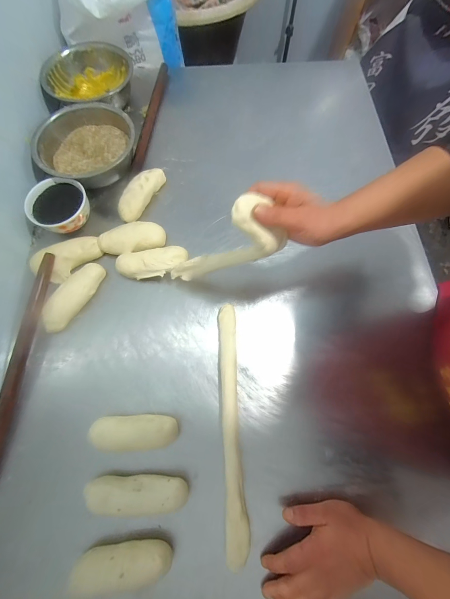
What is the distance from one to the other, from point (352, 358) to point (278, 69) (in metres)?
0.75

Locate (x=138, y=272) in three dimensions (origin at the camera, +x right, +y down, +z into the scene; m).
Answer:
(-0.159, -0.049, 0.471)

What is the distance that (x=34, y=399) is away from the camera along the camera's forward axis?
1.437ft

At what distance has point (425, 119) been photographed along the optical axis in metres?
1.25

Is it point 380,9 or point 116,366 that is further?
point 380,9

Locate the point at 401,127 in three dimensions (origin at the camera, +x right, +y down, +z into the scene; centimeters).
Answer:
(89.6, -87.3, 129.6)

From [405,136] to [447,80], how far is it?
0.820ft

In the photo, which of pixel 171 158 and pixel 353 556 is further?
pixel 171 158

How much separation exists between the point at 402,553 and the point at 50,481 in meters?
0.49

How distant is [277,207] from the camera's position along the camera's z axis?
29.9 cm

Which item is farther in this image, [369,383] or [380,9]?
[380,9]

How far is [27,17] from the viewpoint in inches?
24.70

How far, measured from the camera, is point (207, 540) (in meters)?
0.37

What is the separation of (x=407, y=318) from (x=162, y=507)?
20.39 inches

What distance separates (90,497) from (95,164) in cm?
62.8

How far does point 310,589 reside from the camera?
0.33 meters

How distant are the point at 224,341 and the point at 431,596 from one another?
0.36 metres

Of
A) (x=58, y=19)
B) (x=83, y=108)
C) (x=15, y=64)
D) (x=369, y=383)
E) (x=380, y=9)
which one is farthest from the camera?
(x=380, y=9)

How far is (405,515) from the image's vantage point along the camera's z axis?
385 millimetres

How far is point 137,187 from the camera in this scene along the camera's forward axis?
52.5 cm

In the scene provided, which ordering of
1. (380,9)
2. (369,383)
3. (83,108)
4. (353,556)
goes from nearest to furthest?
(353,556) < (369,383) < (83,108) < (380,9)

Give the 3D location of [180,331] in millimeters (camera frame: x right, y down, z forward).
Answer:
(-80, 57, 460)

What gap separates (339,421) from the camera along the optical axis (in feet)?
1.37
